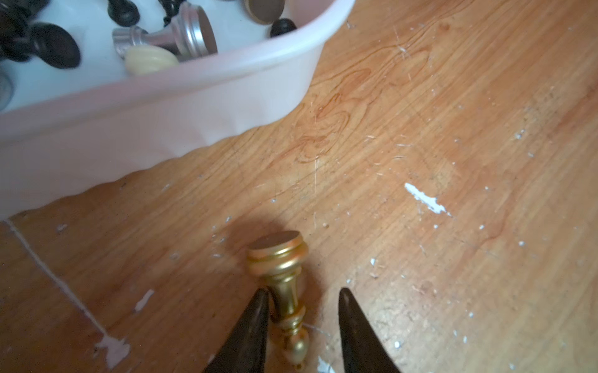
[request] What's the range from the camera to the counter located at (420, 145)? Round it.
[reply] 5 inches
[request] How far off is the storage box located at (129, 129) from whoever took this picture? Round it.
[reply] 3 inches
[request] camera to pixel (157, 17) distance pls
Round it.
[reply] 5 inches
[request] Can you tell me which is farther away, pixel (97, 195) or pixel (56, 184)?
[reply] pixel (97, 195)
[request] Find the distance between the counter located at (420, 145) and the storage box located at (129, 129). Round it.
[reply] 6 inches
[request] Quick one: depth of pixel (413, 184)? Round it.
[reply] 5 inches
